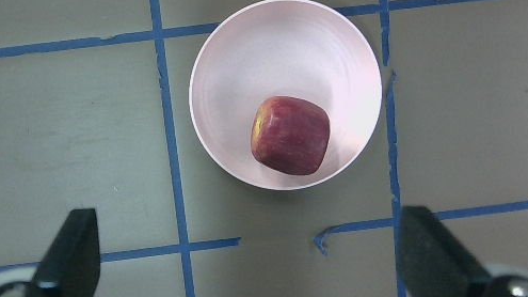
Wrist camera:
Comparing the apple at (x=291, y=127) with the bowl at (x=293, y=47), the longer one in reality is the bowl.
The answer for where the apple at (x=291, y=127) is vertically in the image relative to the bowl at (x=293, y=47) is down.
